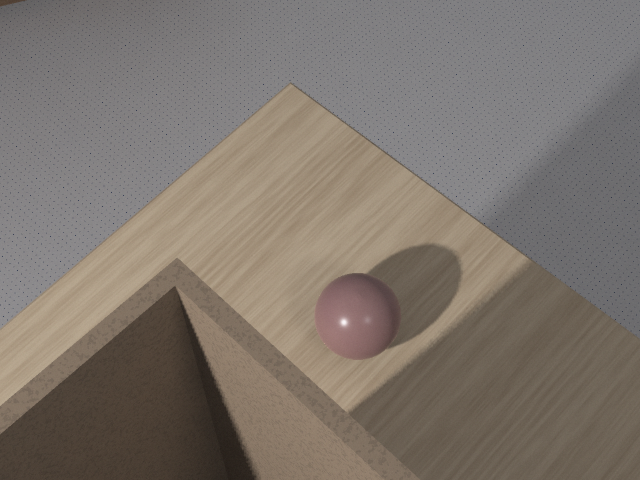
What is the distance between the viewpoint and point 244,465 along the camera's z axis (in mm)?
360

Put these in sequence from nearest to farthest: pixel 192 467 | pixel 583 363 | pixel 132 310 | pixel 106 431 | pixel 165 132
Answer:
pixel 132 310
pixel 106 431
pixel 192 467
pixel 583 363
pixel 165 132

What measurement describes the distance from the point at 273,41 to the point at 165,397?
139.2 cm

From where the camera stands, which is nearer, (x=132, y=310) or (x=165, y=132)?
(x=132, y=310)

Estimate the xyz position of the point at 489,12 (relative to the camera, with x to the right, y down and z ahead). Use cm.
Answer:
(27.0, -36.2, 167.9)

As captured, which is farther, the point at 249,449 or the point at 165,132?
the point at 165,132

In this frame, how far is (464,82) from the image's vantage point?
5.280 feet

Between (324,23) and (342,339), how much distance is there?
1.264m

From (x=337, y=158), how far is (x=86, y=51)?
118.4cm

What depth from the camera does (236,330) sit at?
0.851 ft

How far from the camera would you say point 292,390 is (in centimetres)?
25.1

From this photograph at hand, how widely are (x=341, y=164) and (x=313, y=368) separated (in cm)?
11.5

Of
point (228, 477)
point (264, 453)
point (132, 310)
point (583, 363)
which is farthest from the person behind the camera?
point (583, 363)

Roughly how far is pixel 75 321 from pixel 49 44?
1238 millimetres

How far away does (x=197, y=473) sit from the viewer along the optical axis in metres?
0.373

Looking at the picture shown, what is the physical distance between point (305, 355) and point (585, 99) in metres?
1.200

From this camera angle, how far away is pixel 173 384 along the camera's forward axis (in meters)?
0.305

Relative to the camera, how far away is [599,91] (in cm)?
159.9

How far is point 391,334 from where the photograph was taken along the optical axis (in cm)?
47.2

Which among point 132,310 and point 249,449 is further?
point 249,449

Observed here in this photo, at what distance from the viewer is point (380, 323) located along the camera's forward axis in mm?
465

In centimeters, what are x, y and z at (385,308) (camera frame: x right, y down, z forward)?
(2.9, 3.0, 46.7)

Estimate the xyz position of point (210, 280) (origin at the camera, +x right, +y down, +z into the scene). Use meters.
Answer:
(-0.054, 0.020, 0.515)
